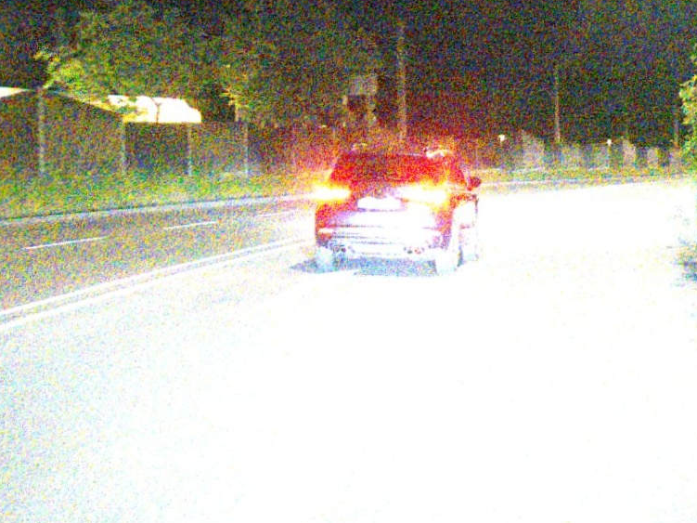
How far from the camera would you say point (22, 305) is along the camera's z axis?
49.1ft

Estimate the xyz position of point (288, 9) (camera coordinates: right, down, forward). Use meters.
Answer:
(-2.06, -8.14, 51.04)

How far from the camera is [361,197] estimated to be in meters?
18.0

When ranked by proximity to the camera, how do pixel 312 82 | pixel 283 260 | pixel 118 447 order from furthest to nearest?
1. pixel 312 82
2. pixel 283 260
3. pixel 118 447

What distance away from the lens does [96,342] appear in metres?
12.2

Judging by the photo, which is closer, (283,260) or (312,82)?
(283,260)

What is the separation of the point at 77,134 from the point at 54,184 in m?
4.63

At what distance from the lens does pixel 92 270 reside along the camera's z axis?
1886cm

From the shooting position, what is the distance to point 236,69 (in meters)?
50.0

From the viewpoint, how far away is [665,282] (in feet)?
61.5

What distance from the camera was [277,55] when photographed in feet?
172

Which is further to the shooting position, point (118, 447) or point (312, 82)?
point (312, 82)

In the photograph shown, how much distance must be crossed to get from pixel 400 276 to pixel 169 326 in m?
5.83

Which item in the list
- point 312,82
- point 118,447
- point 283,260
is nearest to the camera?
point 118,447

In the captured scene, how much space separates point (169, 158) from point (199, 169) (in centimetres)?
145

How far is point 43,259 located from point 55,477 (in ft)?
46.6

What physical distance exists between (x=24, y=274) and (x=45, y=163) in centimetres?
1938

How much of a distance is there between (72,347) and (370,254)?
6.71 metres

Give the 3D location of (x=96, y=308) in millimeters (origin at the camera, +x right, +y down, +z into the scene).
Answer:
(-2383, 416, 14673)

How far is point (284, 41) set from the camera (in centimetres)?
5073

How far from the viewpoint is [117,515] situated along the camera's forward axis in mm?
6609

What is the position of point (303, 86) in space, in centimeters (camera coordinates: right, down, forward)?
(-149, -561, 5063)
